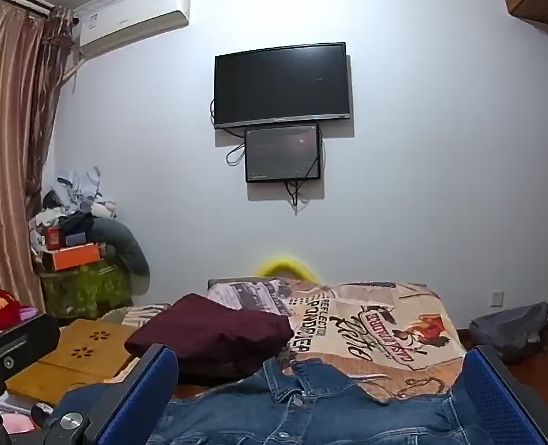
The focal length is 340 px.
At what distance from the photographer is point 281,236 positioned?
71.10 inches

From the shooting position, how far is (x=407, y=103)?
5.259 ft

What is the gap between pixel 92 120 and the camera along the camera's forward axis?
1.97m

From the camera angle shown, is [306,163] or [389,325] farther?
[306,163]

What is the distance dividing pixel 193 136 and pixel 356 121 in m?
0.90

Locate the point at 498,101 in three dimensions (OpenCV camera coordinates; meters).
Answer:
(1.219, -0.719, 1.491)

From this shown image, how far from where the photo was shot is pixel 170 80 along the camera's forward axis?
1846mm

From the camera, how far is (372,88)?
163.1 centimetres

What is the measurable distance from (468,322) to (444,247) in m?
0.49

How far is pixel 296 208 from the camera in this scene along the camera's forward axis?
1775mm

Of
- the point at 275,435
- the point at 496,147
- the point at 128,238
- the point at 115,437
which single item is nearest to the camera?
the point at 115,437

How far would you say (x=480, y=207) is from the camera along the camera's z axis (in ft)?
5.17

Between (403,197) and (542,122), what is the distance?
101.7 centimetres

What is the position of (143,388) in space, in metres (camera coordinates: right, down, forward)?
(-0.039, 0.047, 0.084)

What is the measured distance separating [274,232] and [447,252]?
3.112 feet

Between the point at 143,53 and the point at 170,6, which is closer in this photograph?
the point at 170,6

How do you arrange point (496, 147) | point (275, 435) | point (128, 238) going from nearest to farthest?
point (275, 435) < point (496, 147) < point (128, 238)

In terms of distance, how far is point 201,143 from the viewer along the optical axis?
184.1 centimetres

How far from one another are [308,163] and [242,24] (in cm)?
94.7

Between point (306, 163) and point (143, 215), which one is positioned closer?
point (306, 163)

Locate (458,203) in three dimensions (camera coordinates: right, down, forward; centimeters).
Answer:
(97.5, -12.0, 160.1)

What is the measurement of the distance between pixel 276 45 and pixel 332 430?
1830 mm

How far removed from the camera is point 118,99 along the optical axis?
192.6 centimetres
